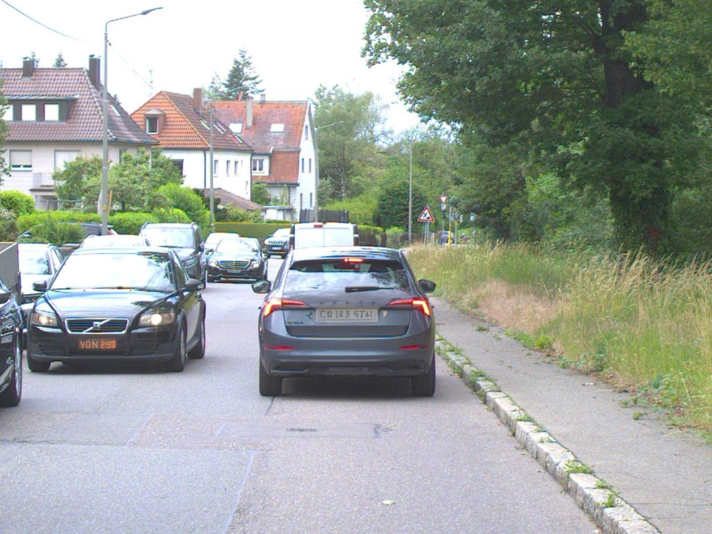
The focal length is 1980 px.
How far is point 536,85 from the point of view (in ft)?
125

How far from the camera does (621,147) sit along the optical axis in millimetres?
34568

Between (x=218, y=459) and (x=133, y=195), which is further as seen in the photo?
(x=133, y=195)

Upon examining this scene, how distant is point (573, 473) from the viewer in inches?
494

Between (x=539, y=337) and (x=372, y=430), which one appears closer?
(x=372, y=430)

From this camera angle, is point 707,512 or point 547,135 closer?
point 707,512

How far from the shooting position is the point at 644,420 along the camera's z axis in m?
15.9

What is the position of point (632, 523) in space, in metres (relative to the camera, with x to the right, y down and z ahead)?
(1.42, 1.31, 10.15)

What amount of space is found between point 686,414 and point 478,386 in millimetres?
6155

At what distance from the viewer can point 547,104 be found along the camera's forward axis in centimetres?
3800

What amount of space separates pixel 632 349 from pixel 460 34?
16512mm

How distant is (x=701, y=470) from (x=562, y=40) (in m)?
23.0

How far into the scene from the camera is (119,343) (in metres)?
21.7

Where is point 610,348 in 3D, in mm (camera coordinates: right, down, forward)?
(2847, 908, 22110)

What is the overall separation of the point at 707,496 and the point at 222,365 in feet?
44.9

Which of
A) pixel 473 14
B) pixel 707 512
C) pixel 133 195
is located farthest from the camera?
pixel 133 195

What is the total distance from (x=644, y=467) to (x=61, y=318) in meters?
10.8

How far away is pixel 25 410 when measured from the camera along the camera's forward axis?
1746 cm

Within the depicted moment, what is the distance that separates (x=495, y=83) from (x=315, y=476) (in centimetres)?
2187

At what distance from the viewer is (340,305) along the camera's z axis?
1808 cm

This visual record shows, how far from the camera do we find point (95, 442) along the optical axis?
15.0 meters

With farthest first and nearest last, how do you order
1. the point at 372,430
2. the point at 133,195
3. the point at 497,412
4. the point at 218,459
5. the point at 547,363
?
the point at 133,195, the point at 547,363, the point at 497,412, the point at 372,430, the point at 218,459

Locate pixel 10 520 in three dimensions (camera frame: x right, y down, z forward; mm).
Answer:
(-1861, 1355, 10630)
